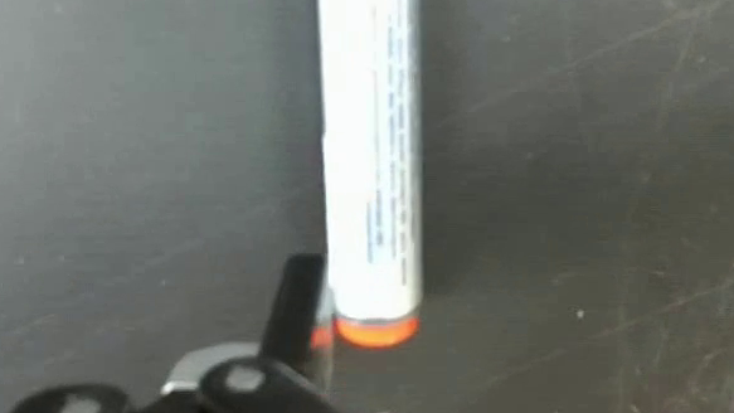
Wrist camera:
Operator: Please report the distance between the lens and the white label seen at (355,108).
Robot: ~0.167 m.
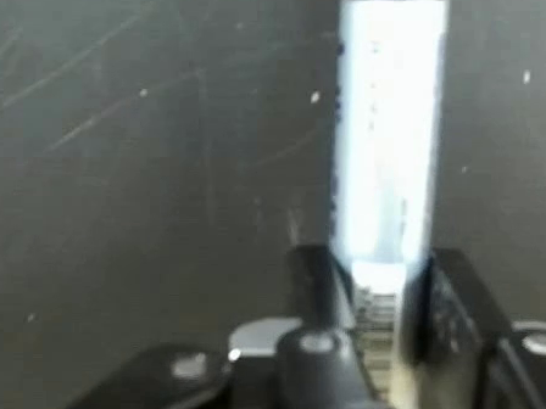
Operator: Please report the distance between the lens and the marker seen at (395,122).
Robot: ~0.152 m.
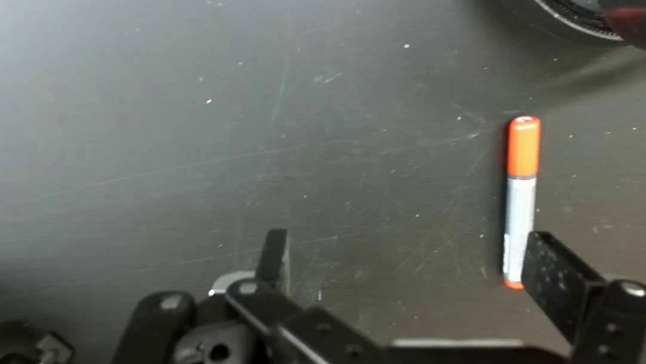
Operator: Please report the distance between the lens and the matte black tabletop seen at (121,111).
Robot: ~0.251 m.
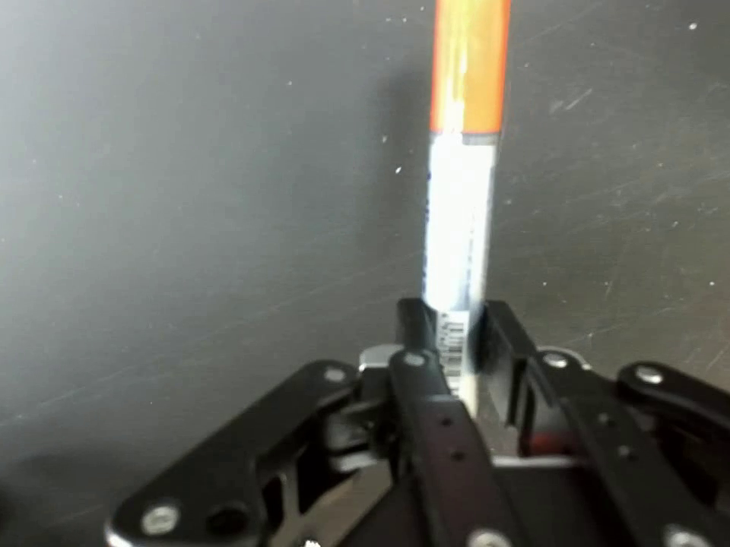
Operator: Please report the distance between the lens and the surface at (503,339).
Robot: ~0.148 m.
